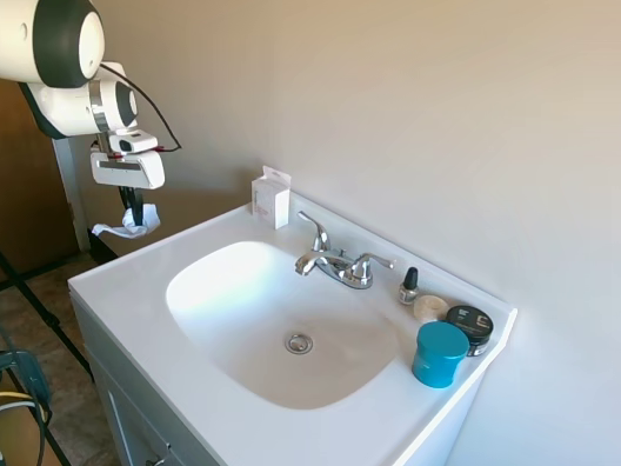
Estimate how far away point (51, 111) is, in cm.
80.7
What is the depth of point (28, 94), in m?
0.733
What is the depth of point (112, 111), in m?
0.837
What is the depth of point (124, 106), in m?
0.846
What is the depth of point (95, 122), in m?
0.844
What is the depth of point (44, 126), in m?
0.826
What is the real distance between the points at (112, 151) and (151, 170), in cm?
9.1
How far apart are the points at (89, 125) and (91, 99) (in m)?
0.047
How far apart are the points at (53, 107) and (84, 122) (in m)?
0.054
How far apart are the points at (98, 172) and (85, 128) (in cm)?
19.9
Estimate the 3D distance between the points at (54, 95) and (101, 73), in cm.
10.4
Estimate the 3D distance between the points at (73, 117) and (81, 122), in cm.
1.7
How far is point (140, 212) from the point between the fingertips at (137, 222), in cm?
2.9
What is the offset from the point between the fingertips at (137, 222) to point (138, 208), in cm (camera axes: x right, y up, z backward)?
0.9, 3.1, 2.0
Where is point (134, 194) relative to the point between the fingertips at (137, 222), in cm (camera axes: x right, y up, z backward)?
0.8, 6.1, 4.3
